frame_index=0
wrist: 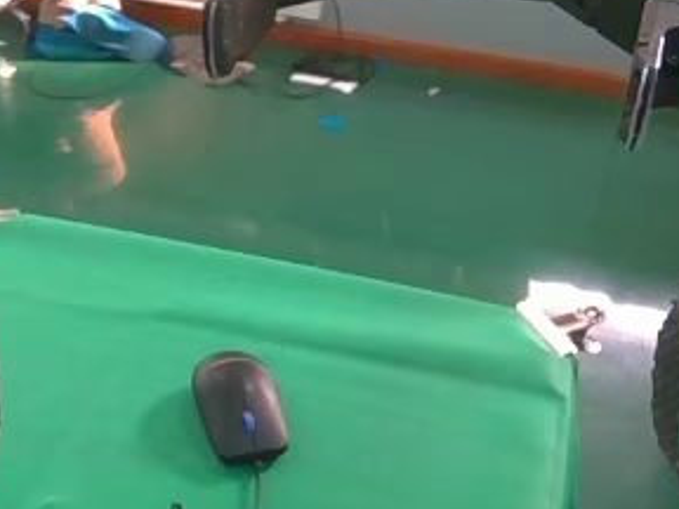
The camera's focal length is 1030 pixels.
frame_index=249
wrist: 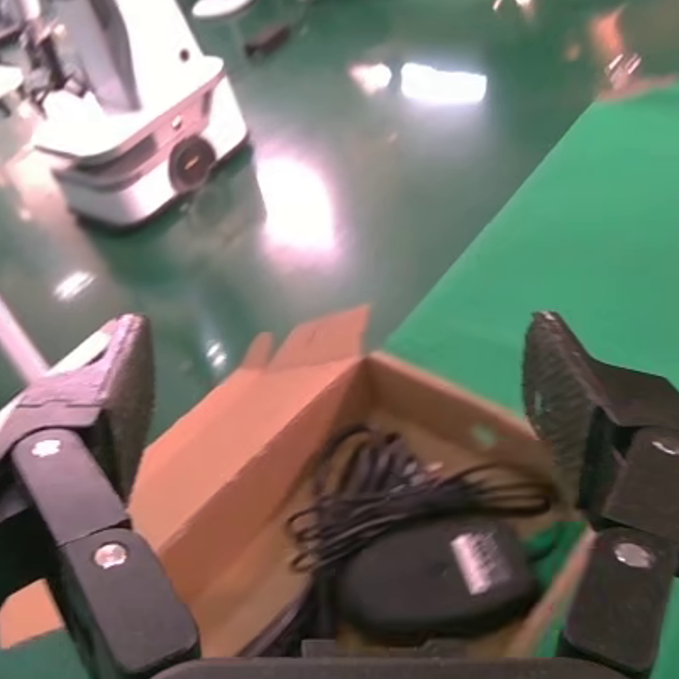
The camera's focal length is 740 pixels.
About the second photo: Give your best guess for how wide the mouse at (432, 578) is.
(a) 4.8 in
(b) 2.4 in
b

